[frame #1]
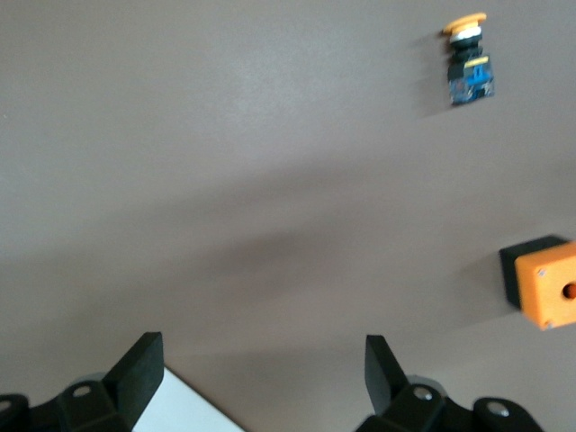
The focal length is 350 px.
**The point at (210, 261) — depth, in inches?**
16.6

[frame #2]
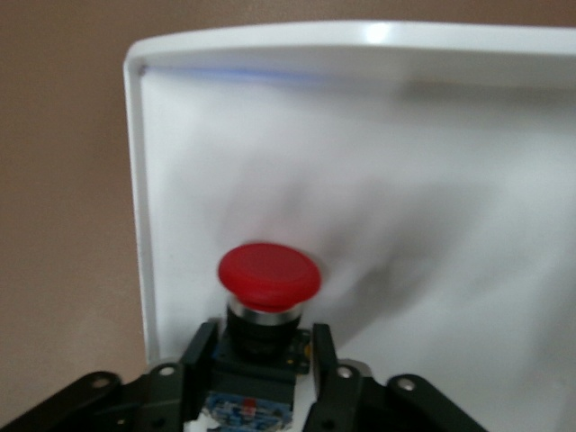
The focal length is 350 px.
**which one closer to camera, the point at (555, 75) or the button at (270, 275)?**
point at (555, 75)

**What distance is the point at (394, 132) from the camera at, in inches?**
5.1

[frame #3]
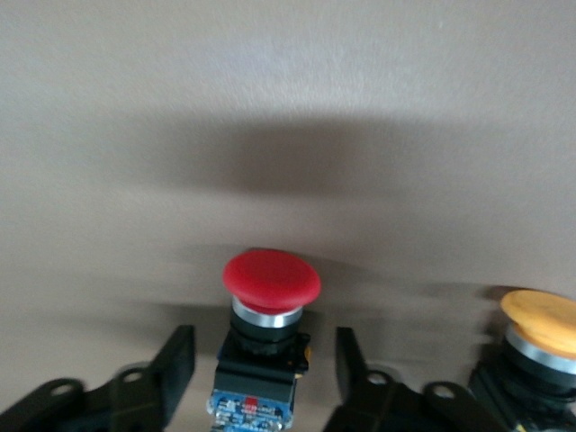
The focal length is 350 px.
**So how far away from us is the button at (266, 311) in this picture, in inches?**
5.2

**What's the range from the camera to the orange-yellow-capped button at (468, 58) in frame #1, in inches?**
13.6

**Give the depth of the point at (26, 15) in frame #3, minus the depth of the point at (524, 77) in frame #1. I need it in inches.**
-9.6

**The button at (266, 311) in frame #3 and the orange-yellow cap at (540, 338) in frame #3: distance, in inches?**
4.1

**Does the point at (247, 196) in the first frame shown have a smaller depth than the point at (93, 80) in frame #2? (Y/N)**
N

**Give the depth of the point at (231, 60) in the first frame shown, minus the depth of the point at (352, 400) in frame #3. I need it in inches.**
10.5

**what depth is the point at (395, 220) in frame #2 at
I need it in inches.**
5.7

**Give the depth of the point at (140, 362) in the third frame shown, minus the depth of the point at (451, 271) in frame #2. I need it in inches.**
1.0

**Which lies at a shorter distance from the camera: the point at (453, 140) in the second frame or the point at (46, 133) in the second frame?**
point at (453, 140) in the second frame

